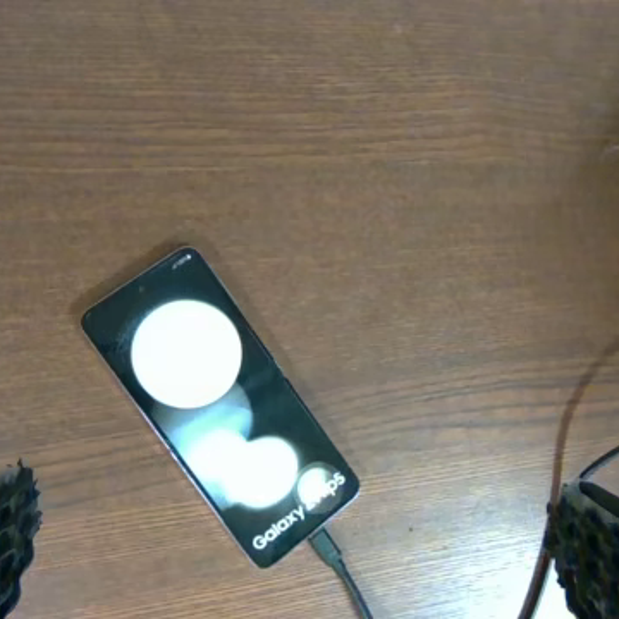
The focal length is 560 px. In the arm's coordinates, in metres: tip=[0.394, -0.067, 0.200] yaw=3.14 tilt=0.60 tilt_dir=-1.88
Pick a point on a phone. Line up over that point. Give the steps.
Phone: at (169, 329)
Spot straight below the gripper: (225, 416)
Offset right in the picture ≈ -0.030 m
Offset up in the picture ≈ 0.045 m
Picture right, in the arm's axes = (cos(yaw), sin(yaw)) = (cos(3.14), sin(3.14)) = (-1.000, 0.002)
Picture up, in the arm's axes = (-sin(yaw), cos(yaw)) = (-0.002, -1.000)
Move = offset right · picture right + offset up · picture up = -0.030 · (-1.000, 0.002) + 0.045 · (-0.002, -1.000) = (0.030, -0.045) m
Goal = tip + move = (0.394, -0.067) + (0.030, -0.045) = (0.424, -0.112) m
Distance to move = √(0.030² + (-0.045)²) = 0.054 m
Lined up to begin with (within 0.02 m)? 0.054 ≥ 0.02, so no
